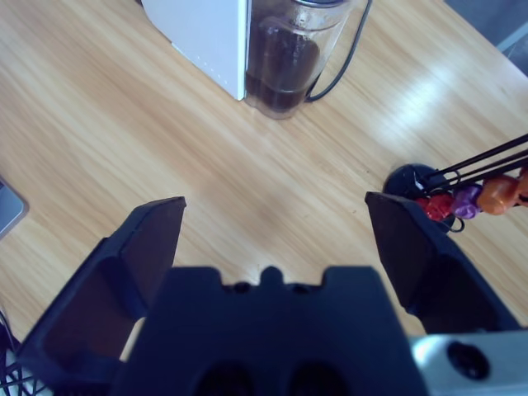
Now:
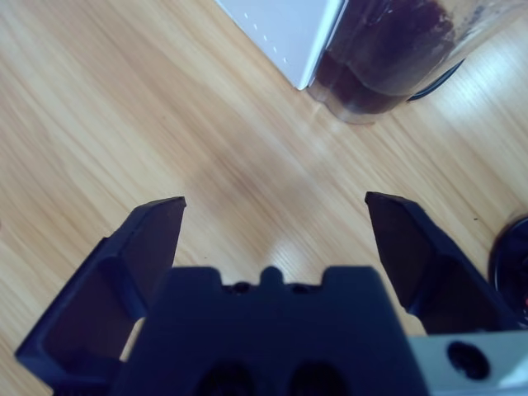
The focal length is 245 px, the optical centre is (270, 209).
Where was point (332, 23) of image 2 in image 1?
[245, 56]
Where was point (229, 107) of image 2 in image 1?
[193, 114]
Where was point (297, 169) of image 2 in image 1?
[244, 150]
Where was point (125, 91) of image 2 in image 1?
[120, 109]
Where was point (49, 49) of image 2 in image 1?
[63, 85]
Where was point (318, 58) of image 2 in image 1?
[244, 77]
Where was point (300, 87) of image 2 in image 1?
[239, 98]
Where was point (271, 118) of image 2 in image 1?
[222, 119]
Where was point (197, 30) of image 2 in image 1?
[167, 68]
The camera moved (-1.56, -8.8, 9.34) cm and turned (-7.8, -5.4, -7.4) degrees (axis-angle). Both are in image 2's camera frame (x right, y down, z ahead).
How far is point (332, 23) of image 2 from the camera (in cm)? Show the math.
Same point in image 1: (245, 56)
Lens distortion: small
With the camera's turn undone = (245, 56) rotated by (7.8, 5.4, 7.4) degrees = (291, 5)
Shift in x = 291 - 332 = -41 px
Pixels from centre = 291 - 270 = 21 px
Depth = (focal length * move right - pixels from centre * move ahead) / shift = (245 * (-1.56) - 21 * 9.34) / (-41) = (-382.2 - 196.14) / (-41) = -578.34 / (-41) = 14.1 cm
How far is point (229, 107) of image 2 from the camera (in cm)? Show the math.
Same point in image 1: (193, 114)
Lens distortion: small
With the camera's turn undone = (193, 114) rotated by (7.8, 5.4, 7.4) degrees = (229, 68)
Shift in y = 68 - 107 = -39 px
Pixels from centre = 68 - 209 = -141 px
Depth = (focal length * move down - pixels from centre * move ahead) / shift = (245 * (-8.8) - (-141) * 9.34) / (-39) = (-2156 - (-1316.94)) / (-39) = -839.06 / (-39) = 21.5 cm
